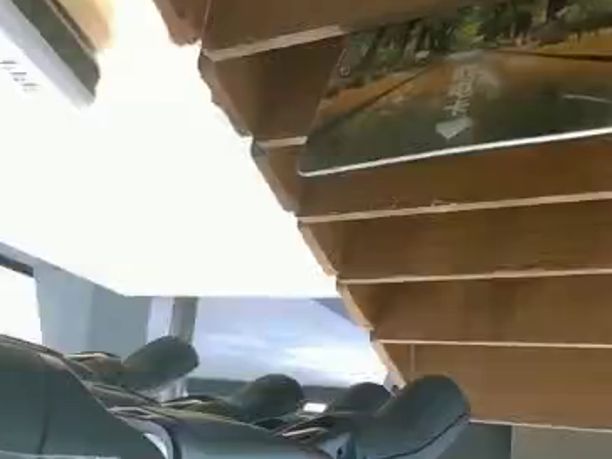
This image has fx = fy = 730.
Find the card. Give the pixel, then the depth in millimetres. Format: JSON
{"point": [486, 66], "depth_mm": 108}
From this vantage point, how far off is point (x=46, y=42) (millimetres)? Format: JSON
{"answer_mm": 261}
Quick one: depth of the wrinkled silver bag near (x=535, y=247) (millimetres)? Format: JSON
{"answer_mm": null}
